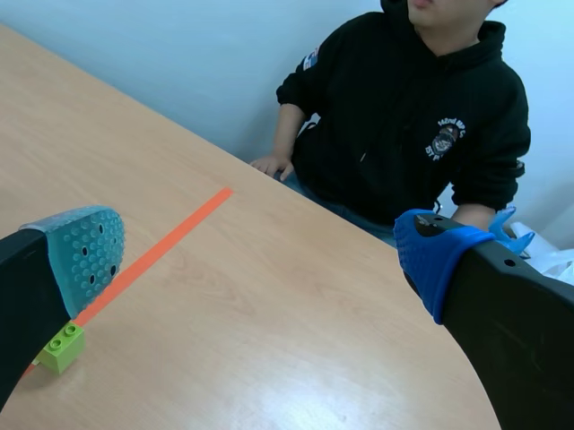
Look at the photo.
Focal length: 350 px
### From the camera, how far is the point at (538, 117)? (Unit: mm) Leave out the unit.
1441

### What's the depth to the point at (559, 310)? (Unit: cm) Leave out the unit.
6.3

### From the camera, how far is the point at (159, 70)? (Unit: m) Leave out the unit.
1.029

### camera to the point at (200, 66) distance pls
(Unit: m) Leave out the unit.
1.046

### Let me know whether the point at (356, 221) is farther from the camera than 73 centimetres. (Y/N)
Y

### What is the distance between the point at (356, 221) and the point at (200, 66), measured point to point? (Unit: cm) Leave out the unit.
65.2

